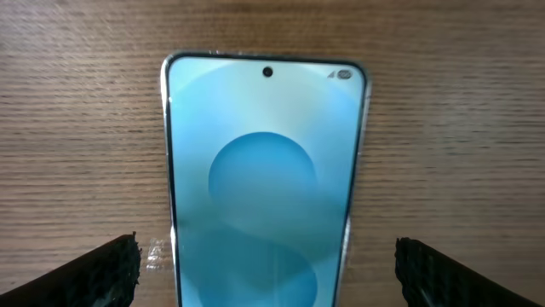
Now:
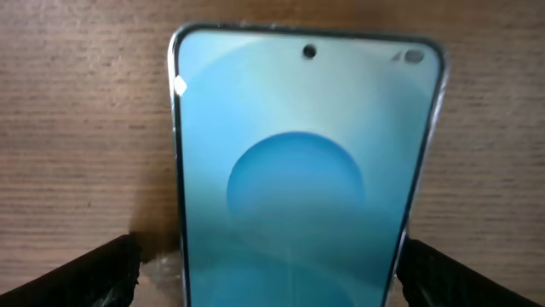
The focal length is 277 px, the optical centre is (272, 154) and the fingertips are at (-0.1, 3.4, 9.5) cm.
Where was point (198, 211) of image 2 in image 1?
[186, 196]
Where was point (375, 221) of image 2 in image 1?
[327, 201]
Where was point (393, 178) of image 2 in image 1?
[338, 166]
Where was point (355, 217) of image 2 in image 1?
[311, 199]
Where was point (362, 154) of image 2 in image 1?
[312, 149]
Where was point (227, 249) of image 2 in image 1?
[211, 229]
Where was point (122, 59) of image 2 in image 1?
[123, 78]
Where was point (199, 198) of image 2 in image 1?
[186, 185]
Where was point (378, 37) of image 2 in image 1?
[317, 60]
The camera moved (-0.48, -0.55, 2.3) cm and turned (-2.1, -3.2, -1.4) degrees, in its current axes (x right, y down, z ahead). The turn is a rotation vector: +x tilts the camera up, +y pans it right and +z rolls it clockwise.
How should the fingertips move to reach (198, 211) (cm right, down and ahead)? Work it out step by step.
Match in image 1: (186, 196)
Lens distortion: small
Without the rotation = (186, 196) rotated by (2.1, 3.2, 1.4) degrees = (202, 183)
Shift in y = 183 - 211 = -28 px
Pixels from centre = 183 - 154 = 29 px
Depth = (focal length * move down - pixels from centre * move ahead) / shift = (277 * (-0.55) - 29 * 2.3) / (-28) = (-152.35 - 66.7) / (-28) = -219.05 / (-28) = 7.8 cm
Right of the camera = (x - centre x) * depth / focal length = (198 - 272) * 7.8 / 277 = -2.1 cm
Down from the camera = (y - centre y) * depth / focal length = (211 - 154) * 7.8 / 277 = 1.6 cm
From the fingertips = (right, down, depth) - fingertips = (-2.1, 1.6, 7.8) - (-0.1, 3.4, 9.5) = (-2.0, -1.8, -1.7) cm
Is that point where the fingertips would close? no
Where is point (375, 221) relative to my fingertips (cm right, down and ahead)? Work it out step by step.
Match in image 1: (327, 201)
Lens distortion: small
Without the rotation = (327, 201) rotated by (2.1, 3.2, 1.4) degrees = (342, 193)
Shift in x = 342 - 375 = -33 px
Pixels from centre = 342 - 272 = 70 px
Depth = (focal length * move right - pixels from centre * move ahead) / shift = (277 * (-0.48) - 70 * 2.3) / (-33) = (-132.96 - 161) / (-33) = -293.96 / (-33) = 8.9 cm
Right of the camera = (x - centre x) * depth / focal length = (375 - 272) * 8.9 / 277 = 3.3 cm
Down from the camera = (y - centre y) * depth / focal length = (221 - 154) * 8.9 / 277 = 2.2 cm
From the fingertips = (right, down, depth) - fingertips = (3.3, 2.2, 8.9) - (-0.1, 3.4, 9.5) = (3.4, -1.2, -0.6) cm
Is that point where the fingertips would close? maybe
